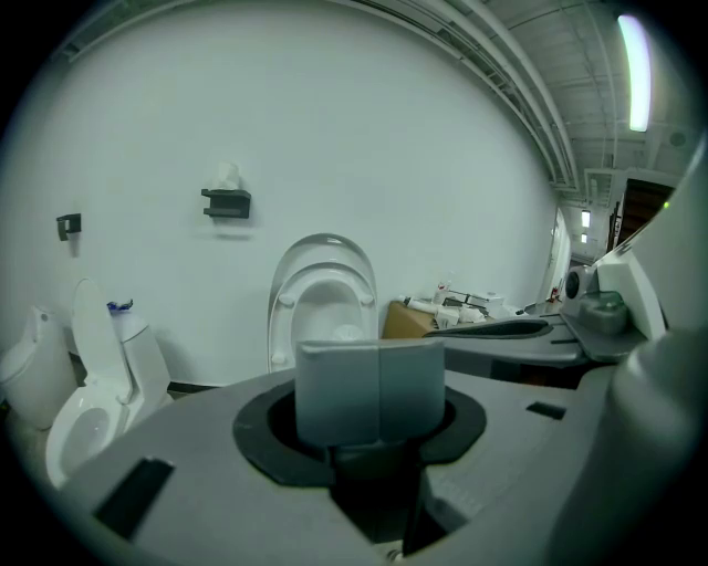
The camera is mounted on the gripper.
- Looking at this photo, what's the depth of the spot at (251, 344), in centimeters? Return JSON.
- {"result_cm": 74.4}
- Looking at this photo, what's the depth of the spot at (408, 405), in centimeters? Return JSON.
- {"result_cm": 6.1}
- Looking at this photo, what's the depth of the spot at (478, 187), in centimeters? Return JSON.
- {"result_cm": 95.4}
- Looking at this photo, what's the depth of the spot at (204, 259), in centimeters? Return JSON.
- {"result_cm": 57.1}
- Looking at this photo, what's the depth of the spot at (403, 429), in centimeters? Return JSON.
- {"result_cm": 5.9}
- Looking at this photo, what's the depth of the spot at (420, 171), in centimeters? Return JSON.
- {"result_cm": 78.3}
